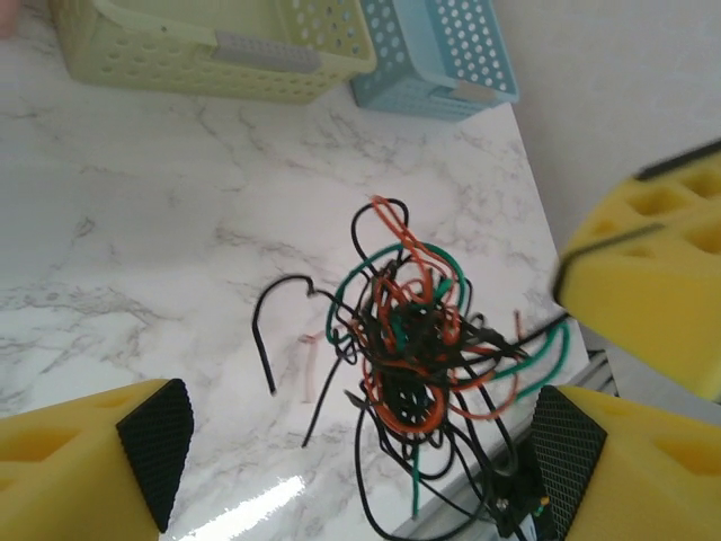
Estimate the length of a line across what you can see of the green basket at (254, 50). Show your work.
True size ≈ 21.3 cm
Edges: (63, 51), (373, 51)
Size in the image = 373 − 63 = 310 px
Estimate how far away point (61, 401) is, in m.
0.23
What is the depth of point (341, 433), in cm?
34.6
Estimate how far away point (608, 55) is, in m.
0.66
